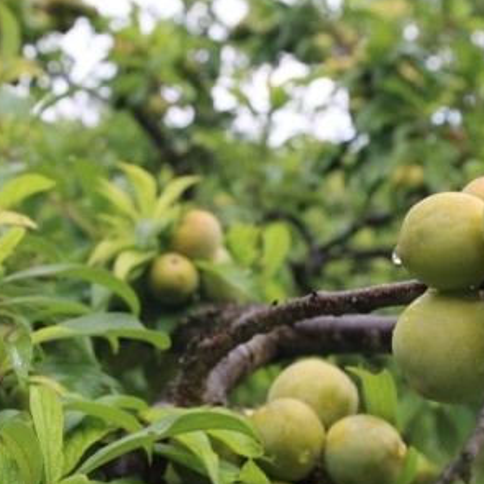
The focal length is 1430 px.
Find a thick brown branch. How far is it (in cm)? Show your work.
Location: (273, 320)
Edges: (171, 386), (417, 281)
Size in pixels = sqrt((417 - 171)^2 + (386 - 281)^2) = 267 px
True size: about 10.4 cm
Distance = focal length * true size / size in pixels = 1430 * 10.4 / 267 = 55.7 cm
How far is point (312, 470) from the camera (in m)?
0.61
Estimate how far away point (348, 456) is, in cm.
59.0
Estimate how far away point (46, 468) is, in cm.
47.5
